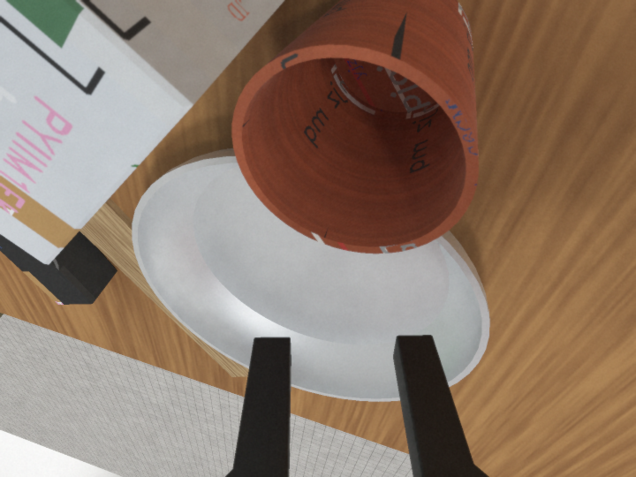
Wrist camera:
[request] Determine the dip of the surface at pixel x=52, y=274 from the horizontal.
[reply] ~1 deg
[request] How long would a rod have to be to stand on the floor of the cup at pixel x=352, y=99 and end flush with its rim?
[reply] ~5.1 cm
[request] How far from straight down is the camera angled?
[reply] ~49 deg
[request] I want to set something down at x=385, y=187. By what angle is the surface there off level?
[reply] ~84 deg
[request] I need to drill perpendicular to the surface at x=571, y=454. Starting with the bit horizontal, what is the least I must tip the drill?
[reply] ~90 deg
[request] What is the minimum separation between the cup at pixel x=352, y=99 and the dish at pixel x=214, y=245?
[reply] ~0.8 cm
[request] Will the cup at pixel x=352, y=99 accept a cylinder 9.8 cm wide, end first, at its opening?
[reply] no
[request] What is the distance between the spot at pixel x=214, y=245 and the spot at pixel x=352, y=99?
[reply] ~10.6 cm
